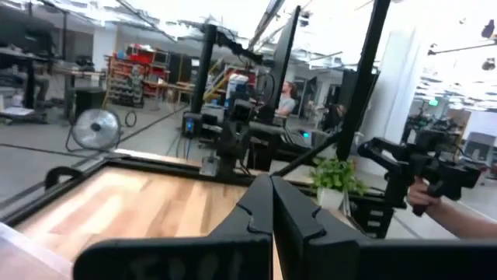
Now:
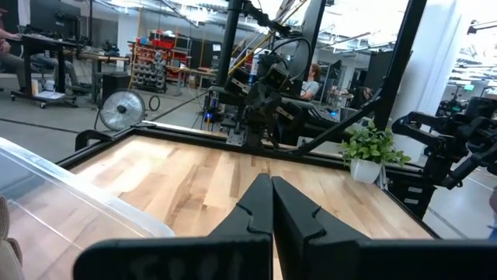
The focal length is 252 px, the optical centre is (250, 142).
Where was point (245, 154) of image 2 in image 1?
[217, 183]
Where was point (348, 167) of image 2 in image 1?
[315, 195]
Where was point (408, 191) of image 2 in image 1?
[371, 215]
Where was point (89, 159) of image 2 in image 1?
[61, 197]
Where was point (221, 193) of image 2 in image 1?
[192, 229]
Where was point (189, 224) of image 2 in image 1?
hidden
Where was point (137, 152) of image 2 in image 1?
[110, 186]
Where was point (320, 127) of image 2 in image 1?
[292, 152]
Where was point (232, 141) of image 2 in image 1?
[205, 170]
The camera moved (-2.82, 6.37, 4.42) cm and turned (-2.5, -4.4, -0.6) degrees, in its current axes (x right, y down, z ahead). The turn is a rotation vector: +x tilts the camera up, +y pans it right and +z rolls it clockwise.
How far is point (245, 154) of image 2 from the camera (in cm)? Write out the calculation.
Same point in image 1: (217, 183)
Lens distortion: small
Corrected for the turn = (217, 183) rotated by (2.5, 4.4, 0.6) degrees = (236, 171)
Disparity in y = 171 - 154 = 17 px
Pixels from centre = 171 - 142 = 29 px
Depth = (focal length * move down - pixels from centre * move ahead) / disparity = (252 * 6.37 - 29 * 4.42) / 17 = (1605.24 - 128.18) / 17 = 1477.06 / 17 = 86.9 cm
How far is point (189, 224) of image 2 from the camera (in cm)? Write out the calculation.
Same point in image 1: hidden, so can't triangulate
Estimated depth: about 43.8 cm
